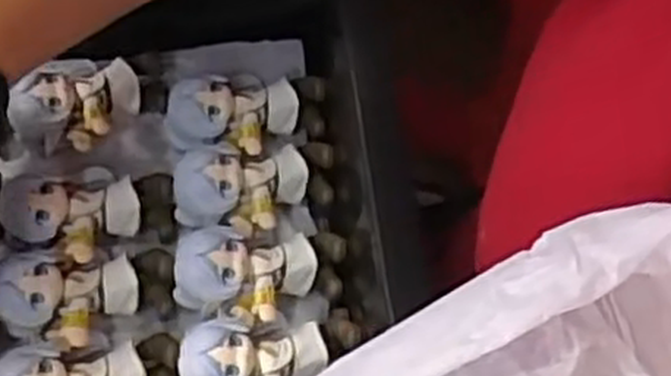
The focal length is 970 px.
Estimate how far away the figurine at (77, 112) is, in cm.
38.4
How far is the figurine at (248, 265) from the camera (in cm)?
35.6
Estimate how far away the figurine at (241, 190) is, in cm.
37.0
